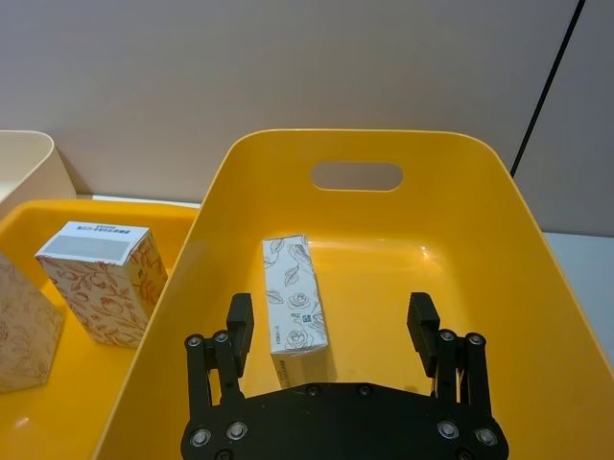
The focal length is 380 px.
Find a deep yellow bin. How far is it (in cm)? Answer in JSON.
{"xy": [480, 240], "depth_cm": 29.1}
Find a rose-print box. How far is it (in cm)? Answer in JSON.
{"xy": [293, 306], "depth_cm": 24.3}
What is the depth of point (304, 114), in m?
0.34
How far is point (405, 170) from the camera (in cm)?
32.2
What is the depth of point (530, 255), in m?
0.22
